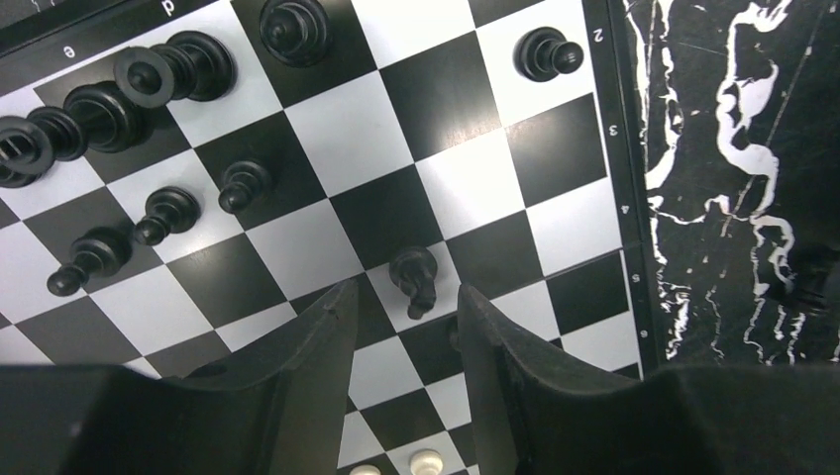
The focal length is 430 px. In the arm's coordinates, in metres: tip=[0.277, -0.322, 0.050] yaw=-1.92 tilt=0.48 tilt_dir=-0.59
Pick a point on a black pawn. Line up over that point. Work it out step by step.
Black pawn: pixel (412, 269)
Spot straight below the gripper: (404, 285)
Error right in the image ≈ 0.002 m
Error up in the image ≈ 0.005 m
Image right, in the arm's axes = (cos(yaw), sin(yaw)) = (cos(-1.92), sin(-1.92)) = (-0.342, -0.940)
Image up, in the arm's axes = (-sin(yaw), cos(yaw)) = (0.940, -0.342)
Move = error right × image right + error up × image up = 0.002 × (-0.342, -0.940) + 0.005 × (0.940, -0.342) = (0.004, -0.004) m
Target = tip + move = (0.277, -0.322) + (0.004, -0.004) = (0.281, -0.326) m
Length of the move = √(0.004² + (-0.004)²) = 0.006 m
Lined up to begin with (within 0.02 m)? 0.006 < 0.02, so yes
